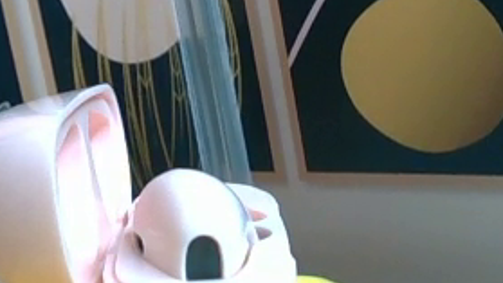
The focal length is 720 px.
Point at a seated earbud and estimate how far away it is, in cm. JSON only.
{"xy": [193, 231], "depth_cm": 6.9}
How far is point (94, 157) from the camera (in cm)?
8.6
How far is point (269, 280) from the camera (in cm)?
6.7
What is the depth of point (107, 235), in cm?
8.0
